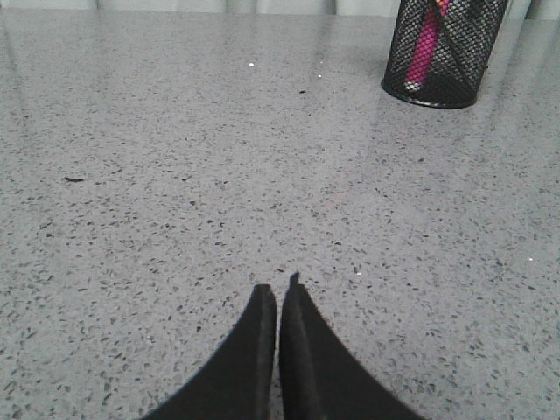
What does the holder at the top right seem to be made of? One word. Metal
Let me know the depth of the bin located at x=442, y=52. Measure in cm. 32.3 centimetres
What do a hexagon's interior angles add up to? 720 degrees
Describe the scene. A pale grey speckled surface fills most of the view and is largely empty. A black mesh holder with something bright pink inside stands near the top right. Dark gripper fingers reach in from the bottom edge.
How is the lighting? The lighting is soft and fairly even, with a faint shadow near the bottom.
